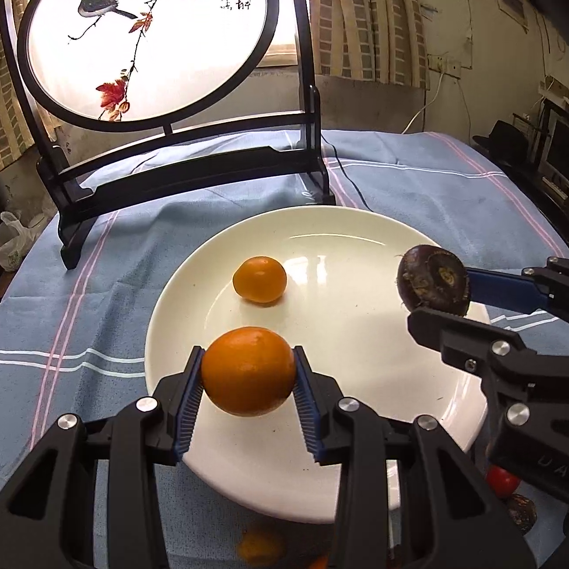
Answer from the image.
### If you crop this photo a little at a time from the bottom edge, which of the dark brown fruit located at column 431, row 277 or the small orange fruit located at column 249, row 370 gets cut off first?
the small orange fruit

### Which side of the dark brown fruit located at column 431, row 277 needs a block so the small orange fruit located at column 249, row 370 can't slide sideways into it, left or right, from the camera's view?
left

### Would pushing the dark brown fruit located at column 431, row 277 toward the small orange fruit located at column 249, row 370 send it rightward in this image?
no

### Would a line sliding down from the top of the photo reach the small orange fruit located at column 249, row 370 before the dark brown fruit located at column 431, row 277?
no

